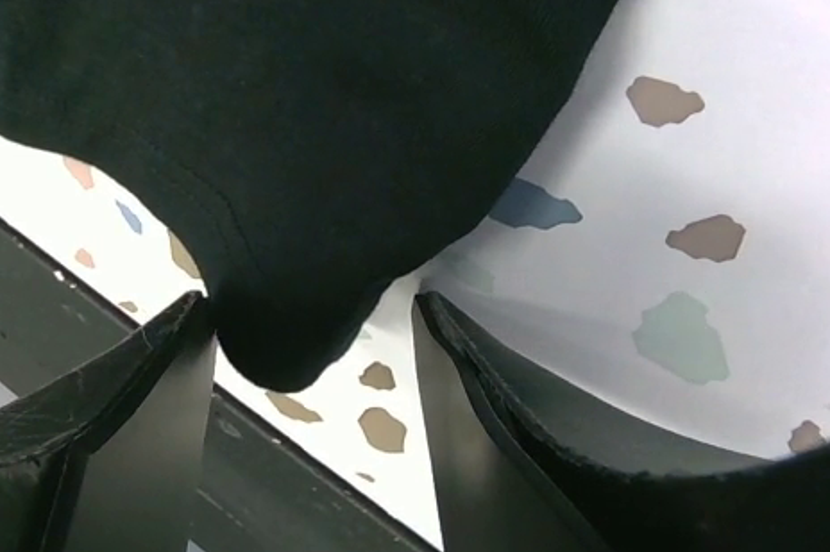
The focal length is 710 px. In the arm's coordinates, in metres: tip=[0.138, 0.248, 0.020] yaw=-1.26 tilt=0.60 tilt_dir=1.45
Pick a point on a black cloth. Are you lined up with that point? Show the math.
Black cloth: at (306, 6)
Spot straight below the gripper: (311, 302)
Error right in the picture ≈ -0.004 m
Error up in the picture ≈ 0.061 m
Picture right, in the arm's axes = (cos(yaw), sin(yaw)) = (cos(-1.26), sin(-1.26)) = (0.306, -0.952)
Picture up, in the arm's axes = (-sin(yaw), cos(yaw)) = (0.952, 0.306)
Move = error right × picture right + error up × picture up = -0.004 × (0.306, -0.952) + 0.061 × (0.952, 0.306) = (0.057, 0.022) m
Goal = tip + move = (0.138, 0.248) + (0.057, 0.022) = (0.195, 0.270) m
Length of the move = √(0.057² + 0.022²) = 0.061 m
Lined up (within 0.02 m)? 0.061 ≥ 0.02, so no
